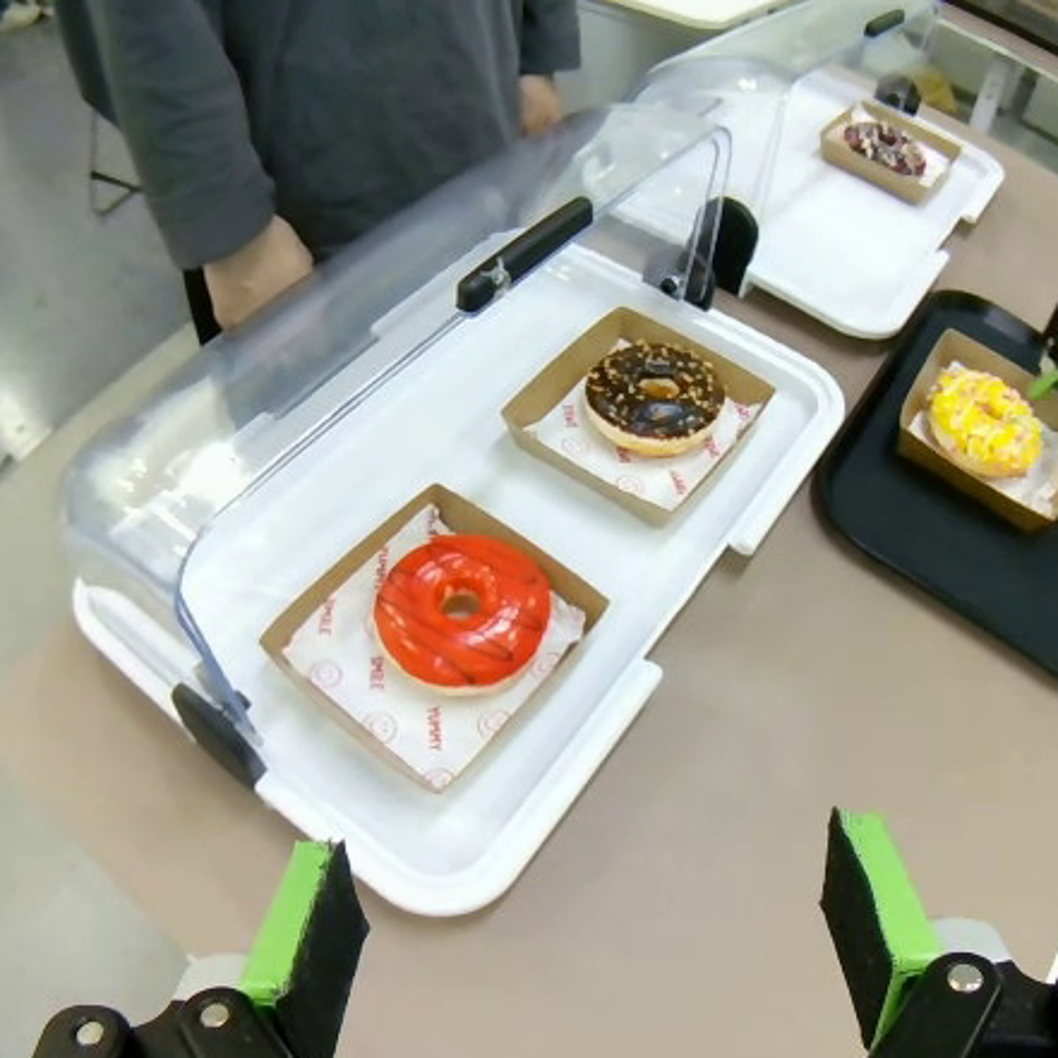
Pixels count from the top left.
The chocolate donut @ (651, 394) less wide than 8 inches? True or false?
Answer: True
